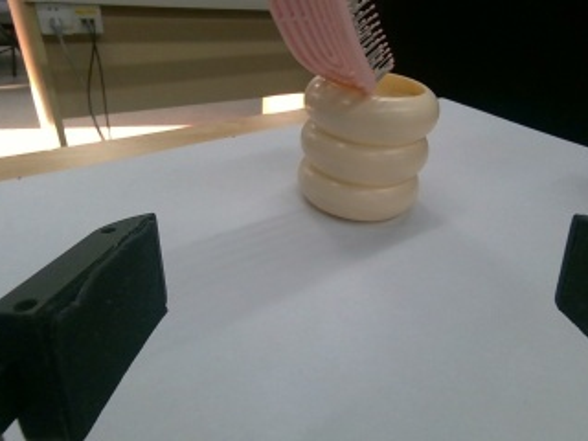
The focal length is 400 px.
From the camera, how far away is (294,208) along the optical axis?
0.331m

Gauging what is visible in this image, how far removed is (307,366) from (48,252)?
7.34 inches

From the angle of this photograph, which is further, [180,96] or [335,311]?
[180,96]

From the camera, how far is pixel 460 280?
0.268m

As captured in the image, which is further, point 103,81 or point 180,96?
point 180,96

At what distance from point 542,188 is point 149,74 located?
4.664 ft

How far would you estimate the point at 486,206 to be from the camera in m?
0.354

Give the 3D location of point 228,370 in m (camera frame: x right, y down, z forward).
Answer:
(-0.032, 0.075, 0.201)

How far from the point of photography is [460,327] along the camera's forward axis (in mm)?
231

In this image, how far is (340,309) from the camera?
0.239 metres

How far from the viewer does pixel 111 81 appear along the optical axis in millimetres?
1414

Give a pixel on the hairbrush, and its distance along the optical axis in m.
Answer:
[333, 37], 0.231 m

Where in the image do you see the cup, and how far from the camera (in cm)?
[368,147], 28.3 cm

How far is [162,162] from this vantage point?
386mm

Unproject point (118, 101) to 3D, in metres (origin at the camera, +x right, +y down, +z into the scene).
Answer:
(-0.624, -0.423, 1.456)

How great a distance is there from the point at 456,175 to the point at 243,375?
31.1cm

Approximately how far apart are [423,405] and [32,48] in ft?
5.176

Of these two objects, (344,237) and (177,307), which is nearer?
(177,307)

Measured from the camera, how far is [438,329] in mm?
229
